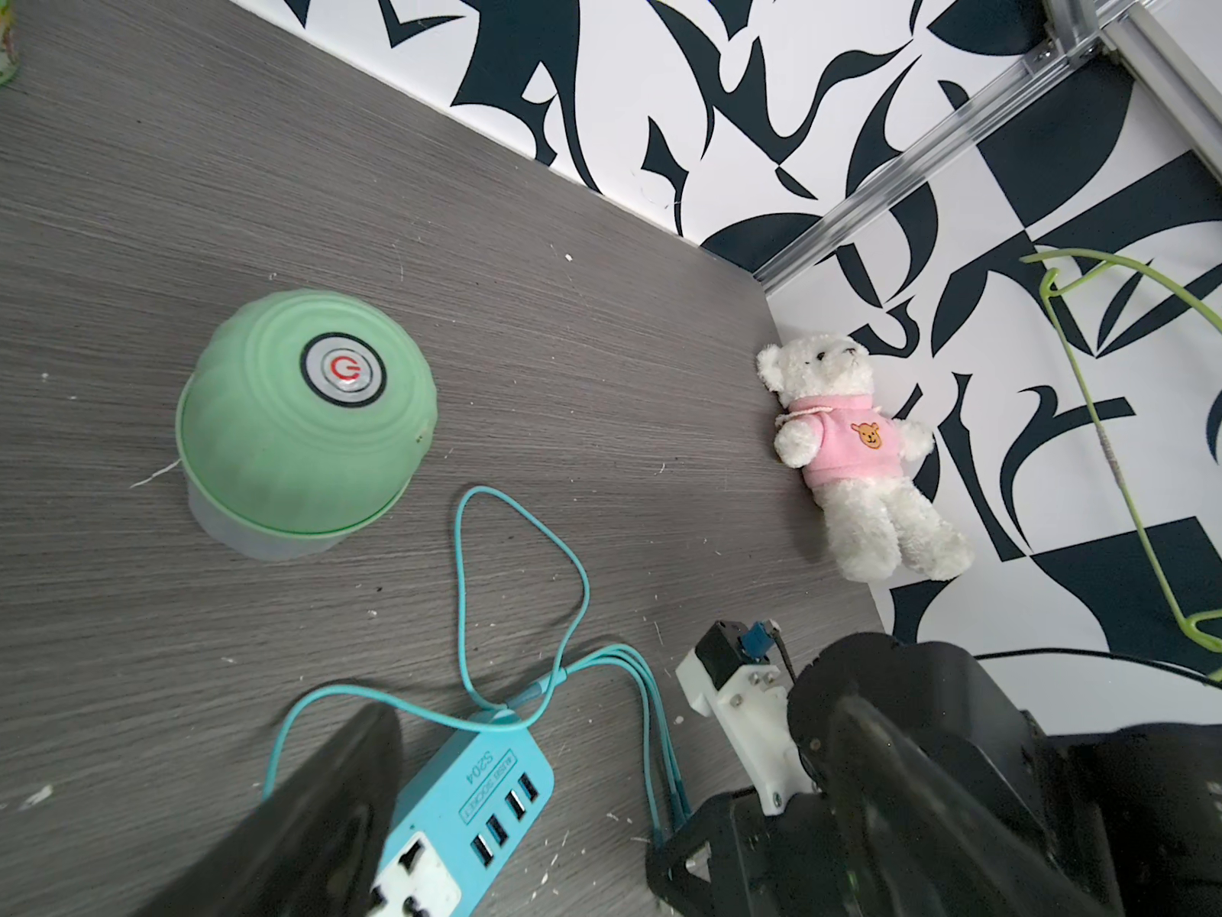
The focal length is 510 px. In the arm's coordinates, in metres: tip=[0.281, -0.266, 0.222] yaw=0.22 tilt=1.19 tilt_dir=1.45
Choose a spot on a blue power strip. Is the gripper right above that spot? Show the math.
Blue power strip: pixel (468, 802)
Where the gripper would land: (309, 779)
Gap right in the picture ≈ 0.064 m
Gap up in the picture ≈ -0.008 m
Picture right, in the arm's axes = (cos(yaw), sin(yaw)) = (cos(0.22), sin(0.22)) = (0.976, 0.218)
Picture up, in the arm's axes = (-sin(yaw), cos(yaw)) = (-0.218, 0.976)
Move = gap right · picture right + gap up · picture up = 0.064 · (0.976, 0.218) + (-0.008) · (-0.218, 0.976) = (0.064, 0.006) m
Goal = tip + move = (0.281, -0.266) + (0.064, 0.006) = (0.345, -0.260) m
Distance to move = √(0.064² + 0.006²) = 0.064 m
Lined up (within 0.02 m)? 0.064 ≥ 0.02, so no
